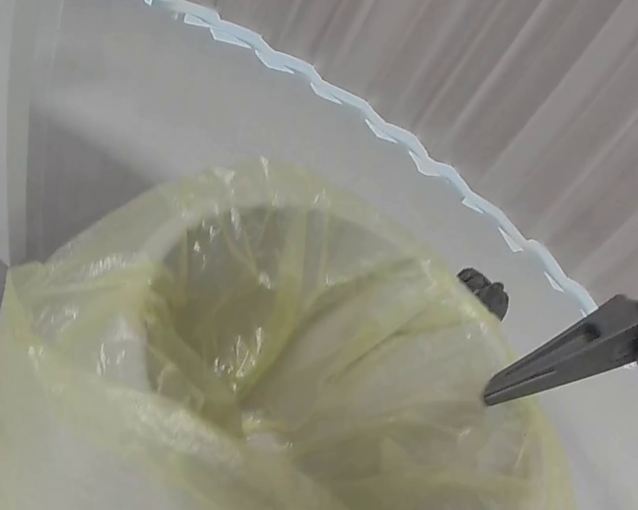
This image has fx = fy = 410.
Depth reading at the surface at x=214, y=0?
Around 1.42 meters
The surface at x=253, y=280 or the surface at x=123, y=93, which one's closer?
The surface at x=253, y=280
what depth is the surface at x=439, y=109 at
Around 1.30 meters
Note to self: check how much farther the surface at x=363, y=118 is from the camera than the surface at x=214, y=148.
Around 0.63 meters
